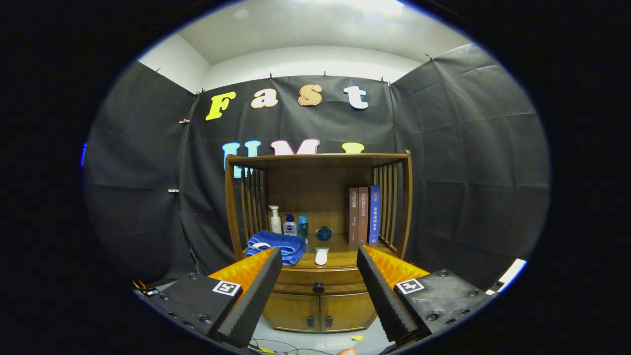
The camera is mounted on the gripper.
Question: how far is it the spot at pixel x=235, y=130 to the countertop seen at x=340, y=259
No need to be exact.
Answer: 48 inches.

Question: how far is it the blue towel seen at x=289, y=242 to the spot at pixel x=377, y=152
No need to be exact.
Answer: 37 inches.

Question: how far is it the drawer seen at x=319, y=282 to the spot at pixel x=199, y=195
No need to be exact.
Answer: 46 inches.

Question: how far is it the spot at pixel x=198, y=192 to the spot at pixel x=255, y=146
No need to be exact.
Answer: 25 inches.

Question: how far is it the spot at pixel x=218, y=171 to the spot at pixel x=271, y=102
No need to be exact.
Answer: 30 inches.

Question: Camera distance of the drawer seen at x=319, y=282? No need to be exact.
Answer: 16 inches.

